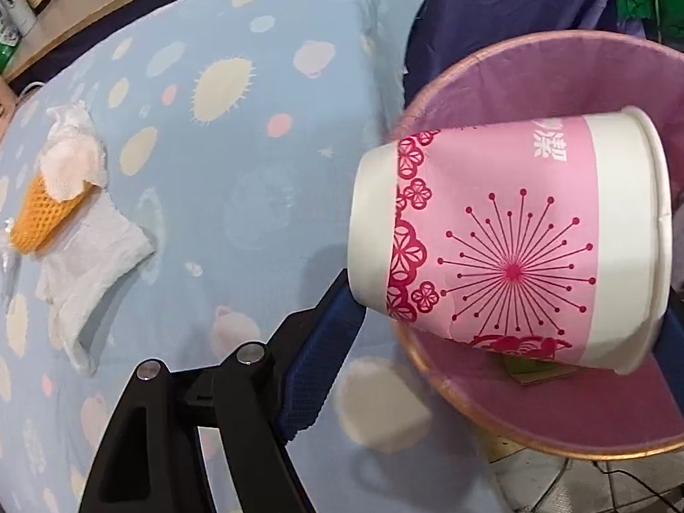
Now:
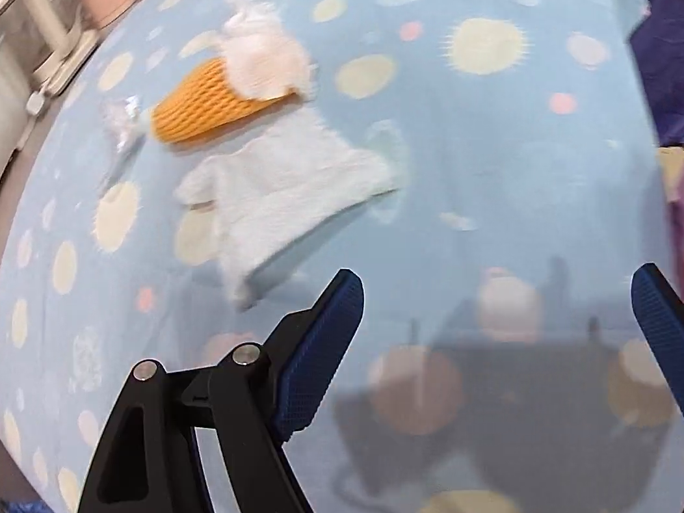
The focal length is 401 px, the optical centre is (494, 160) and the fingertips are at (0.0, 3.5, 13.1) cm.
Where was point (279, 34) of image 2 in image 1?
[79, 133]
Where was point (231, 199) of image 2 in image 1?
[58, 290]
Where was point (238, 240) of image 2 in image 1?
[64, 322]
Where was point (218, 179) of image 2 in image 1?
[49, 276]
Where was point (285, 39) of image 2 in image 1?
[83, 137]
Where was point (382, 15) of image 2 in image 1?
[152, 85]
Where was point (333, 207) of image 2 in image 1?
[109, 279]
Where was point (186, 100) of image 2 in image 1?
[27, 215]
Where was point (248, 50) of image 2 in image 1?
[59, 156]
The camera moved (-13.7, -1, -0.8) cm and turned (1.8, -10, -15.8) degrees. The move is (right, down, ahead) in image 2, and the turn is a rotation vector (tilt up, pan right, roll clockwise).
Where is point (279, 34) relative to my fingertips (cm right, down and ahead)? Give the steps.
Same point in image 1: (79, 133)
Lens distortion: too large to triangulate
Depth ~ 26.9 cm
Right of the camera ~ -16.8 cm
Down from the camera ~ -9.8 cm
Offset = (right, down, depth) - fingertips = (-16.8, -9.8, 26.9) - (0.0, 3.5, 13.1) = (-16.8, -13.3, 13.8) cm
Between the fingers? no
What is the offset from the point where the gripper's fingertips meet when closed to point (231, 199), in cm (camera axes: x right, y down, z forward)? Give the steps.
Same point in image 1: (58, 290)
Lens distortion: too large to triangulate
Depth ~ 18.9 cm
Right of the camera ~ -14.8 cm
Down from the camera ~ 2.2 cm
Offset = (right, down, depth) - fingertips = (-14.8, 2.2, 18.9) - (0.0, 3.5, 13.1) = (-14.8, -1.3, 5.8) cm
Between the fingers? no
